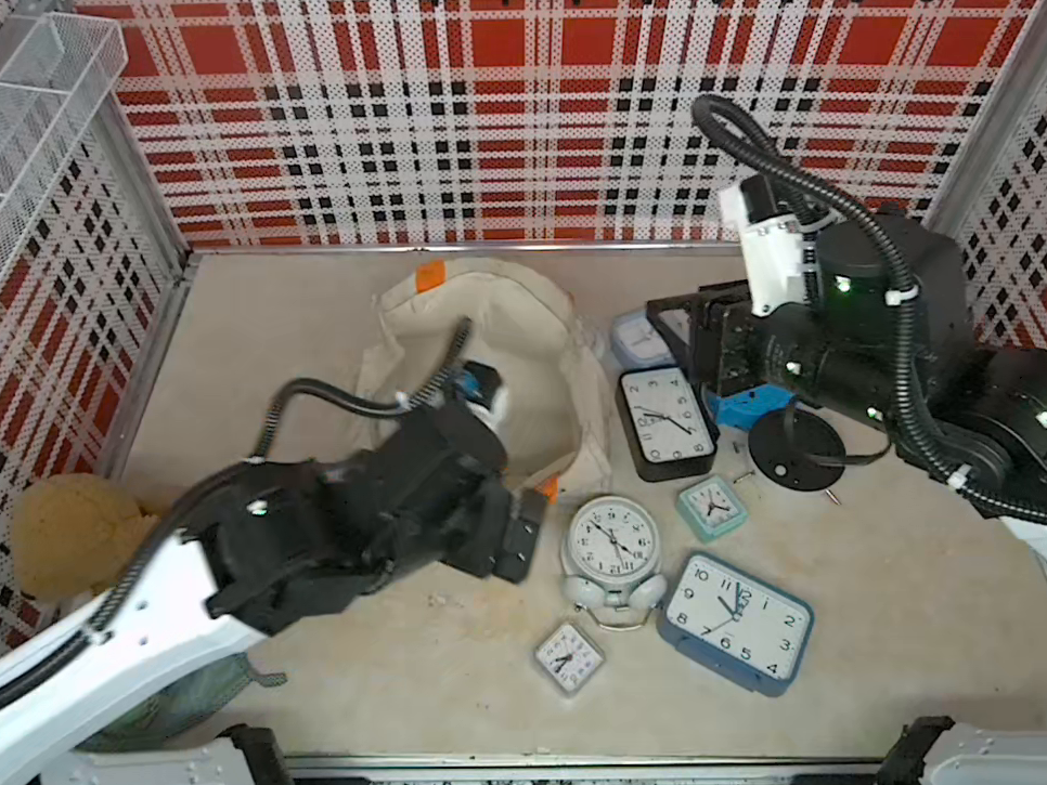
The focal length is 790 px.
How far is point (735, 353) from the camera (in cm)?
52.6
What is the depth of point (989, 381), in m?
0.419
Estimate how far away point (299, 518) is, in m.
0.430
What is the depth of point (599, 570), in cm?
86.6
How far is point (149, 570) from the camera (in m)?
0.423
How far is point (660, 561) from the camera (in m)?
0.891
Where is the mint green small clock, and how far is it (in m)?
(712, 508), 0.932 m
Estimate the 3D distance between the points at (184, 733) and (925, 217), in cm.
119.7
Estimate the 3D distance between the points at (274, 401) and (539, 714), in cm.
50.6
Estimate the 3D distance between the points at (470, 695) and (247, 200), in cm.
77.4
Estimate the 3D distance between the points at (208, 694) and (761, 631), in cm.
57.9
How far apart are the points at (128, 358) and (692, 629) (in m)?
0.855
